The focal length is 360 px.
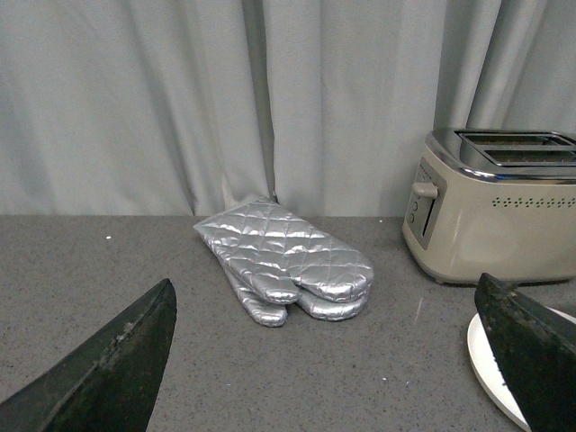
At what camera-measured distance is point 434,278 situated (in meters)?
0.53

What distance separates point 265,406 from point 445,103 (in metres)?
0.52

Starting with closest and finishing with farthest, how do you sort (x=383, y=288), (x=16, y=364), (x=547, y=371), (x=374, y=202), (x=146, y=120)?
(x=547, y=371)
(x=16, y=364)
(x=383, y=288)
(x=146, y=120)
(x=374, y=202)

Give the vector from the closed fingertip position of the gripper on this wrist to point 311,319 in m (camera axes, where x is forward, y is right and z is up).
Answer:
(0.363, 0.022, -0.106)

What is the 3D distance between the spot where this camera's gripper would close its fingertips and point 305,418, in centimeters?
30.6

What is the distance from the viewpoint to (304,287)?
47.2 centimetres

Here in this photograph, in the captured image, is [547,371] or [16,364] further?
[16,364]

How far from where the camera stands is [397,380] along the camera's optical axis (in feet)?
1.28

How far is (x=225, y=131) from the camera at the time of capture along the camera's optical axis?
573 millimetres

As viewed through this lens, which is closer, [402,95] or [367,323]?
[367,323]

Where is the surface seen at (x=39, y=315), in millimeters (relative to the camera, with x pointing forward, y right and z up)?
(456, -318, -121)

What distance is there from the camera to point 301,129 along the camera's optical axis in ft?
1.85

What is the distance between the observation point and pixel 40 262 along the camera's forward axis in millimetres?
545

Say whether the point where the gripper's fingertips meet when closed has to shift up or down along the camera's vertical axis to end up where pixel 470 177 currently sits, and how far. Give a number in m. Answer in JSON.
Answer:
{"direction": "up", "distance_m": 0.073}

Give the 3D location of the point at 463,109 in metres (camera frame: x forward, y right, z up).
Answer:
(0.566, 0.278, 0.177)

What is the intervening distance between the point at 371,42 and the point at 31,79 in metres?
0.51

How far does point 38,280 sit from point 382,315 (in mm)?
486

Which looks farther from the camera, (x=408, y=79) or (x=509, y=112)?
(x=509, y=112)

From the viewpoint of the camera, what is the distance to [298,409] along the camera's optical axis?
361mm

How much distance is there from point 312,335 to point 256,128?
1.078 ft

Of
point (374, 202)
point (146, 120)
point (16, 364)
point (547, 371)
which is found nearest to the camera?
point (547, 371)

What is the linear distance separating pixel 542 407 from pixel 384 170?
57.5 centimetres

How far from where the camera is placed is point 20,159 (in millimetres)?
607

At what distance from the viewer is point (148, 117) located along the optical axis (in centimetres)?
56.7

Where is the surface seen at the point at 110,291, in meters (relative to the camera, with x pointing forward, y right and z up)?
(0.496, -0.246, -0.097)

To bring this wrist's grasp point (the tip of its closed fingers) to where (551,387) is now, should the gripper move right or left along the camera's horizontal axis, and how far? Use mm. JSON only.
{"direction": "right", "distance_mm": 44}

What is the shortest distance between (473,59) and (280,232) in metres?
0.39
